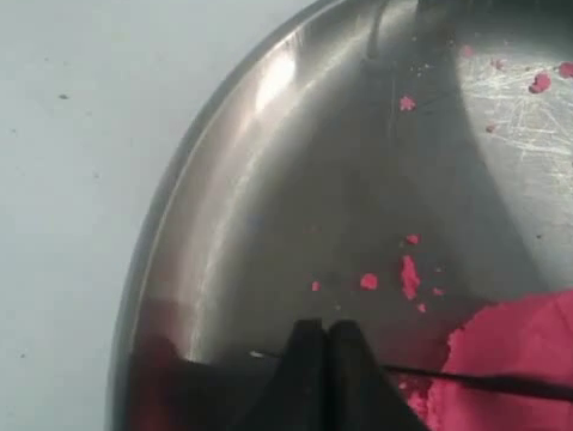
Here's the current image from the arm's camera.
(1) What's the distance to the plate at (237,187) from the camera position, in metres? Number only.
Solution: 0.146
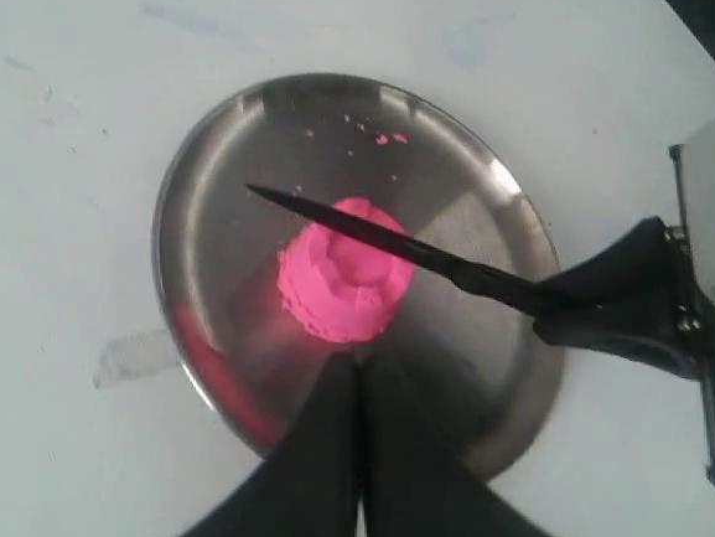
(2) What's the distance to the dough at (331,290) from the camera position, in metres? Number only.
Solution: 0.309
